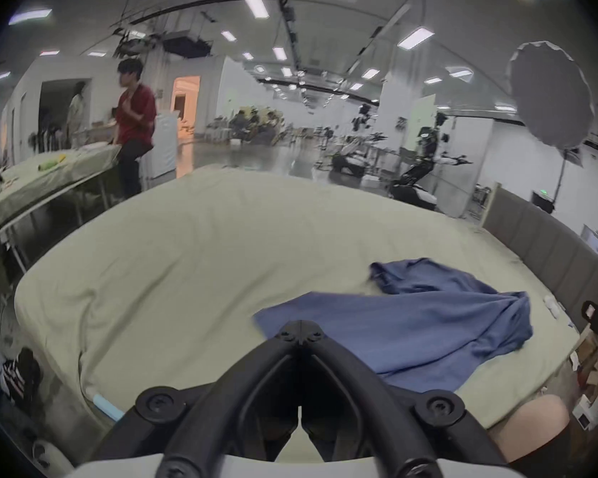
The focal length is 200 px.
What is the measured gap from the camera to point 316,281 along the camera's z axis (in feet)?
1.241

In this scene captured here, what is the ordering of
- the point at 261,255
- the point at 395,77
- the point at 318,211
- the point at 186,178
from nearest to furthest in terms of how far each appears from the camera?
the point at 261,255, the point at 318,211, the point at 186,178, the point at 395,77

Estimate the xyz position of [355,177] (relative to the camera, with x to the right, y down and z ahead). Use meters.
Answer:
(1.160, -1.269, 3.977)

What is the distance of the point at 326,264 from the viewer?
16.90 inches

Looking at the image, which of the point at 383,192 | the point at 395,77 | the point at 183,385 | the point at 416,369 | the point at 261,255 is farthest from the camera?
the point at 395,77

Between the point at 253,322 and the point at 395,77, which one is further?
the point at 395,77

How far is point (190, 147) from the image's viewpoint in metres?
4.579

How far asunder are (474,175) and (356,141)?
2377 millimetres

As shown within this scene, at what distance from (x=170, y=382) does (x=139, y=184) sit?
62.56 inches

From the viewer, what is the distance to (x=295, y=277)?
37.9cm

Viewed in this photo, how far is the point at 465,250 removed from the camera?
0.665 m

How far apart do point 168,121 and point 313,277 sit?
2756 millimetres

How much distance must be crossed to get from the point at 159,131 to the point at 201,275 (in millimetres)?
2499

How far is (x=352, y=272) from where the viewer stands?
16.49 inches

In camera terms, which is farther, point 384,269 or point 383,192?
point 383,192

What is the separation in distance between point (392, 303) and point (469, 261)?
1.772ft

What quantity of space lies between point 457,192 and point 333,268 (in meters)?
3.349

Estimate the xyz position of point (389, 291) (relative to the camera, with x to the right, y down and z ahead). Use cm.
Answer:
(18.4, 10.8, 37.9)

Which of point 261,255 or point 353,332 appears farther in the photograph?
point 261,255

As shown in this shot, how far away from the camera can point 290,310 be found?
1.001 ft

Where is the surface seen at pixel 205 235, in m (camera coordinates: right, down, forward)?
(-0.219, -0.007, 0.447)

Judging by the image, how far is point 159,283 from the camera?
0.956 feet

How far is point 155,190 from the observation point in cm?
64.3
